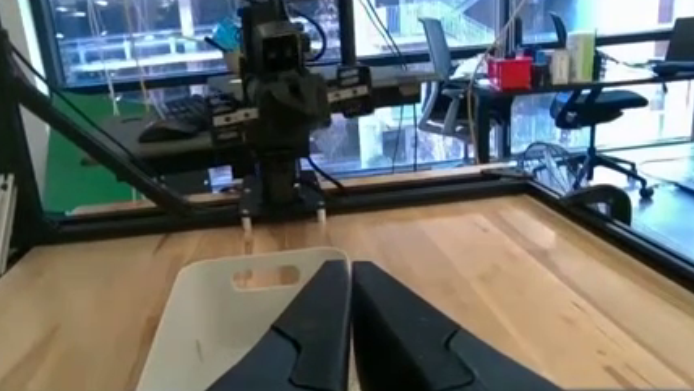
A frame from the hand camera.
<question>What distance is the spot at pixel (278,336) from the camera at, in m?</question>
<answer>approx. 0.071 m</answer>
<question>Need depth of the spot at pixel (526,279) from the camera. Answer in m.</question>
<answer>approx. 0.549 m</answer>
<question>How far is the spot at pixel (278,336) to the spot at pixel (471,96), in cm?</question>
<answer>approx. 264.8 cm</answer>
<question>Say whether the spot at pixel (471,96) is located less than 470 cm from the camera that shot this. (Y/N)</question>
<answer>Y</answer>
